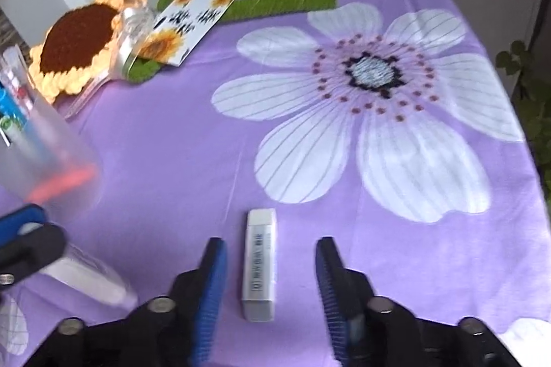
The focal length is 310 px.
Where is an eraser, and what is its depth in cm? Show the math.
Location: (259, 265)
Edge pixels: (242, 265), (276, 265)
Apparent span = 276 - 242 = 34 px
Physical span ≈ 1.8 cm
Depth = focal length · physical span / apparent span = 310 · 1.8 / 34 = 16.4 cm
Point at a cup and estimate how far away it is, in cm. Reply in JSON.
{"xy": [36, 153], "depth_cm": 17.3}
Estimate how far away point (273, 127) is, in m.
0.230
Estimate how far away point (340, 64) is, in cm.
25.0
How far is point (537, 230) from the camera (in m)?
0.136
